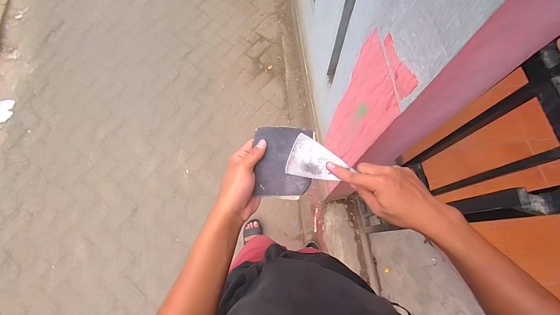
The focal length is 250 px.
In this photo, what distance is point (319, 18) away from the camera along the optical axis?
1227 millimetres

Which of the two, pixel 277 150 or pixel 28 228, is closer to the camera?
pixel 277 150

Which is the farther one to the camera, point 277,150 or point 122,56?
point 122,56

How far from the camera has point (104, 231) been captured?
1502 mm

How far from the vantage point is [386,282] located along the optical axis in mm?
1413

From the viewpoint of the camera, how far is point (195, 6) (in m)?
2.110

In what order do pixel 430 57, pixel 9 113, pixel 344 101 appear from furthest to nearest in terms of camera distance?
pixel 9 113
pixel 344 101
pixel 430 57

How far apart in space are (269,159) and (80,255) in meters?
1.613

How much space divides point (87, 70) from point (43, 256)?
1292mm

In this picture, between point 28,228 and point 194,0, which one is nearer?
point 28,228

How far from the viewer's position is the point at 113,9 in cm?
204.5

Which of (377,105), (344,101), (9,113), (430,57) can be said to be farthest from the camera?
(9,113)

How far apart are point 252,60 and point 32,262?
1.838 metres

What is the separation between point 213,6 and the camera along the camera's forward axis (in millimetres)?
2104

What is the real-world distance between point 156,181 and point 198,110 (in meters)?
0.550

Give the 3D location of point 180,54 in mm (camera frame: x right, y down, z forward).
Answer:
(-765, -789, 1967)

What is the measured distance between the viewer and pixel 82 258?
144.8 cm

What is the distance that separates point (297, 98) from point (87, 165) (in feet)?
4.811

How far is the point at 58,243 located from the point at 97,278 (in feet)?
1.037

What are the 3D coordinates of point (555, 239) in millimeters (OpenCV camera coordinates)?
(1561, 461, 1427)

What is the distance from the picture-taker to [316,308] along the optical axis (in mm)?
278

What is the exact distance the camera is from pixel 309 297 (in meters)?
0.302

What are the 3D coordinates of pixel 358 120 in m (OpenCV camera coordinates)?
(0.233, -0.109, 0.748)
